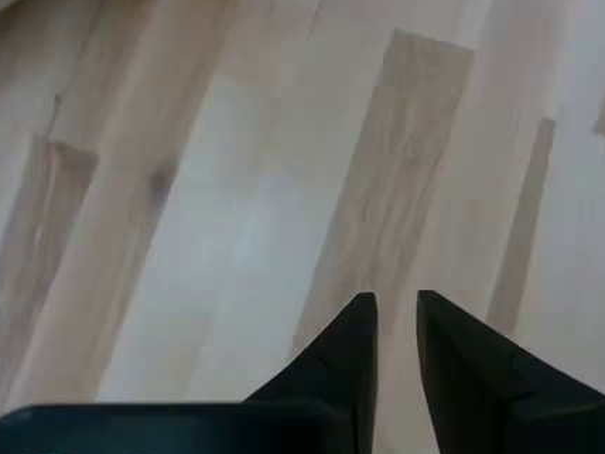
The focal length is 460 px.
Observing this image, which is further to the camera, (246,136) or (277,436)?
(246,136)

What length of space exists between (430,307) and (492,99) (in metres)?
0.185

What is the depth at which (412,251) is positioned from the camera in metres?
0.233

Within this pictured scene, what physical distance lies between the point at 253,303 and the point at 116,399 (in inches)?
3.35

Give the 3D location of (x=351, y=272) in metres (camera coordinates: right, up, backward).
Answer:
(0.026, -0.023, -0.236)

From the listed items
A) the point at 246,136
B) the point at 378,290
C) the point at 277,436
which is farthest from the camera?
the point at 246,136

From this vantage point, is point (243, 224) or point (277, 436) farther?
point (243, 224)

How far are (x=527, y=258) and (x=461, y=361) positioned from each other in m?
0.178

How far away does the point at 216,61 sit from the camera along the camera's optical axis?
0.261 m

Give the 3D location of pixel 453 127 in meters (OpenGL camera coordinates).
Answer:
(0.081, 0.053, -0.238)

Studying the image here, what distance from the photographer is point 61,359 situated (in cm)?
25.0

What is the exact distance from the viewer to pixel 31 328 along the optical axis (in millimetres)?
254

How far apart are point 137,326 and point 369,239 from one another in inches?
5.05

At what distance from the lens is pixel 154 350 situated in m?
0.244

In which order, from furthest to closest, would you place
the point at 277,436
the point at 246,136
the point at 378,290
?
the point at 246,136 → the point at 378,290 → the point at 277,436

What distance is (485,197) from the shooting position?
0.231m

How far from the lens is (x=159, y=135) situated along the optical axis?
0.851 feet

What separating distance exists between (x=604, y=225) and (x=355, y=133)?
0.457ft

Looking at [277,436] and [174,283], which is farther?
[174,283]

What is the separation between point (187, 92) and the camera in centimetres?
26.0

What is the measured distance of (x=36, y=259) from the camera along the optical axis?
259 millimetres

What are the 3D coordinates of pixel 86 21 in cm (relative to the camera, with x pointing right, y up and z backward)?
(-12.1, 11.6, -27.4)

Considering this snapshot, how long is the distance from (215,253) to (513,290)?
15.6 centimetres
